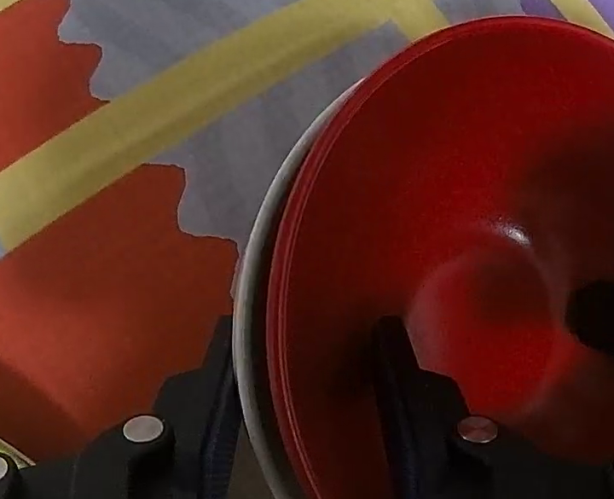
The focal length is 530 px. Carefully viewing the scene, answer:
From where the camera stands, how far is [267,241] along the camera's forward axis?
0.096m

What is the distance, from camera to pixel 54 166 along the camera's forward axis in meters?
0.147

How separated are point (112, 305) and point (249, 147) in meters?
0.064

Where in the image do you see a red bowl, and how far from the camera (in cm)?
(521,234), 14.2 cm

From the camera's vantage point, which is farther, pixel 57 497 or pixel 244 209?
pixel 244 209

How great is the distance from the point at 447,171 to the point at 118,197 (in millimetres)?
95

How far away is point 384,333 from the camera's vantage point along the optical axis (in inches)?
4.41

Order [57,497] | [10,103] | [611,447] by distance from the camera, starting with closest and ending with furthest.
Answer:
[57,497] → [611,447] → [10,103]

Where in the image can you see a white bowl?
(261, 269)

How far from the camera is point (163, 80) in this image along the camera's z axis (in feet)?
0.519

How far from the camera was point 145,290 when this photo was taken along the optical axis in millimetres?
147

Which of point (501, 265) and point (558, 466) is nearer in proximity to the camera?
point (558, 466)

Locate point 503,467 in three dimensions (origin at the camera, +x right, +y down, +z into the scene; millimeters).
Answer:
(29, 34, 71)

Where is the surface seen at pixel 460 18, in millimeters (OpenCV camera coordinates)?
(61, -90, 185)

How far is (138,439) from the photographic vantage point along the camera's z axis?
0.076 m

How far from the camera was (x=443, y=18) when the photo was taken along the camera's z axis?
0.183 meters

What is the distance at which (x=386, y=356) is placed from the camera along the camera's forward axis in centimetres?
10.5

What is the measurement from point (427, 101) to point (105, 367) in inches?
4.40

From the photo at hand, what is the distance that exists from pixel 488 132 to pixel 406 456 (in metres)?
0.079
